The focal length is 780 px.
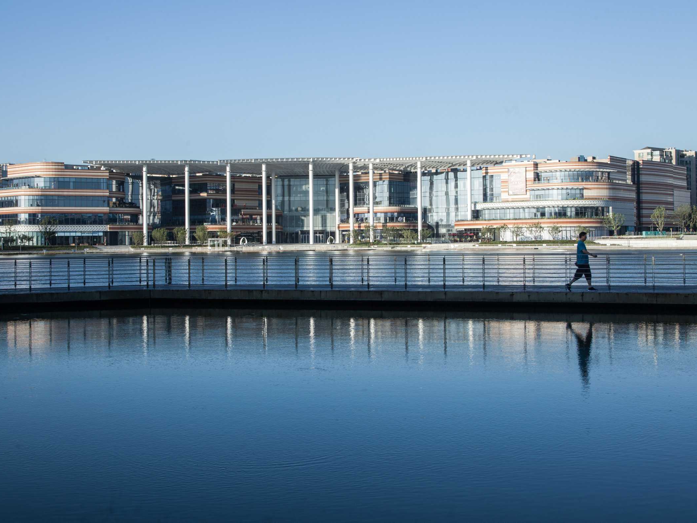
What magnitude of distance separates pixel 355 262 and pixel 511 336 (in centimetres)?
4249

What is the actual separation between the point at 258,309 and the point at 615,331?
35.7ft

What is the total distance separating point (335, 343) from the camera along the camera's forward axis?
1689 centimetres

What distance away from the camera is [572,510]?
6965 millimetres

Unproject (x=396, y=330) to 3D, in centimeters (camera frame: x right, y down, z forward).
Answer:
(118, 170, 1923)

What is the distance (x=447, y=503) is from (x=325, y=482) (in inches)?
49.4

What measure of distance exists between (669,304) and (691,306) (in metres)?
0.58

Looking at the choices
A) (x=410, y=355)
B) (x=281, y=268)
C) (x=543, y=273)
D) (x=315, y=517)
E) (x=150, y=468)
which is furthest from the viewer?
(x=281, y=268)

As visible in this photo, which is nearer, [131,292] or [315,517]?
[315,517]

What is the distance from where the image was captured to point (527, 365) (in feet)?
45.9

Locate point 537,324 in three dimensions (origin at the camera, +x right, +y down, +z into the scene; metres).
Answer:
(4.88, 1.62, 20.20)

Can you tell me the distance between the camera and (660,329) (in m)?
19.0

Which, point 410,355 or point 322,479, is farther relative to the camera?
point 410,355

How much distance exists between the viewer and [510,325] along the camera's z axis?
65.8 ft

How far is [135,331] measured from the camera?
19.1 m

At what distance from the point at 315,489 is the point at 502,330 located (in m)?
12.3

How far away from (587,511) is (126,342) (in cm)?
1241

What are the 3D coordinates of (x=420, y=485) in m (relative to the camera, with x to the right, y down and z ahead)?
(0.70, 2.18, 7.58)

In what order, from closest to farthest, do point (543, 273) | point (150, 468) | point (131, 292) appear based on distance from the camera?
point (150, 468) < point (131, 292) < point (543, 273)

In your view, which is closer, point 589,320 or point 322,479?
point 322,479

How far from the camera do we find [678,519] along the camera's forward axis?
6770mm

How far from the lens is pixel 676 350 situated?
15583mm

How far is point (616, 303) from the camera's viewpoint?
23.4 m
